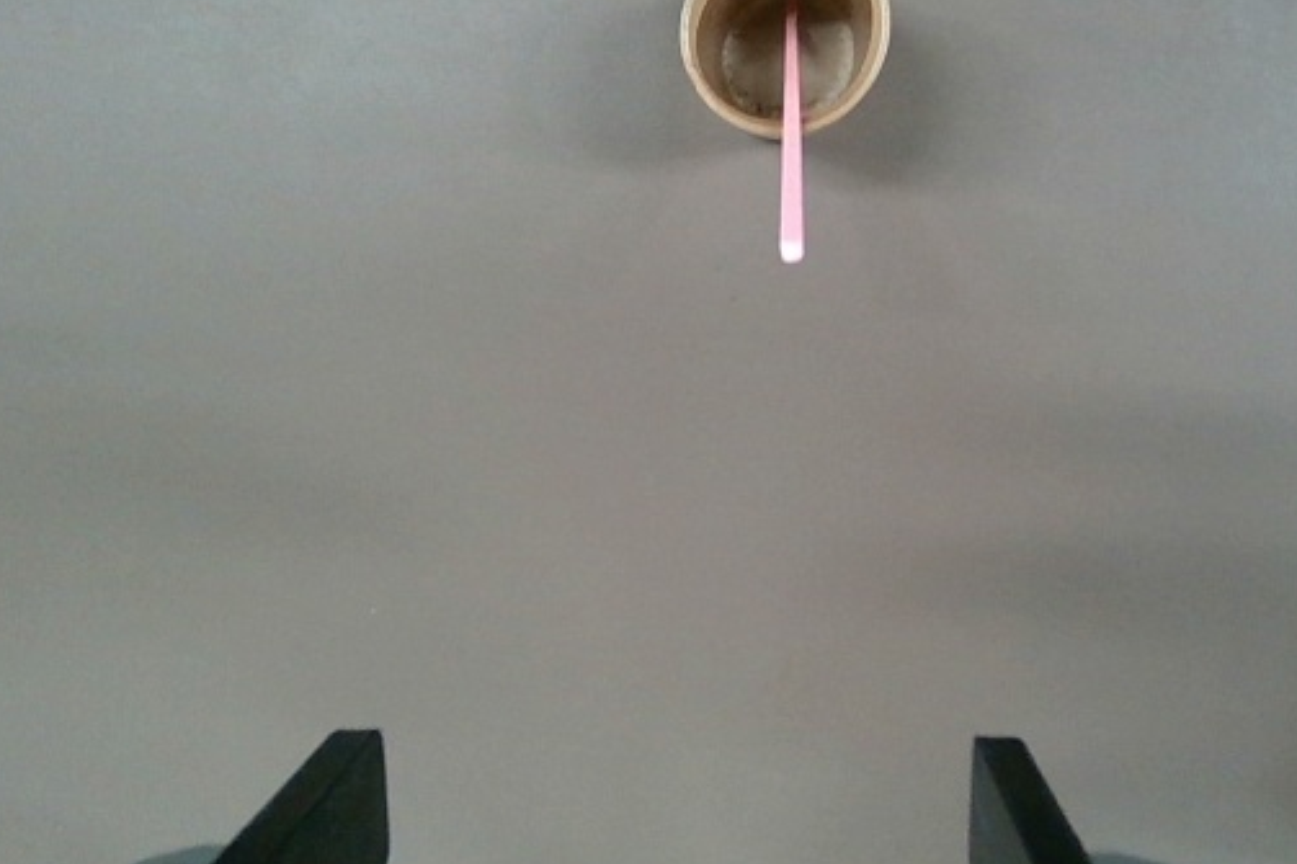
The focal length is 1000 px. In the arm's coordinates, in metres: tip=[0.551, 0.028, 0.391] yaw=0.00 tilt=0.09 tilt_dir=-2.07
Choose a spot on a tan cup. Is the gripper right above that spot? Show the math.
Tan cup: pixel (836, 55)
Going straight down, the gripper lands at: (759, 364)
Gap right in the picture ≈ 0.041 m
Gap up in the picture ≈ 0.159 m
Picture right, in the arm's axes = (cos(yaw), sin(yaw)) = (cos(0.00), sin(0.00)) = (1.000, 0.000)
Picture up, in the arm's axes = (-sin(yaw), cos(yaw)) = (0.000, 1.000)
Move = gap right * picture right + gap up * picture up = 0.041 * (1.000, 0.000) + 0.159 * (0.000, 1.000) = (0.041, 0.159) m
New position = tip + move = (0.551, 0.028) + (0.041, 0.159) = (0.592, 0.187) m
Length of the move = sqrt(0.041^2 + 0.159^2) = 0.164 m
Lined up (within 0.02 m)? 0.164 >= 0.02, so no
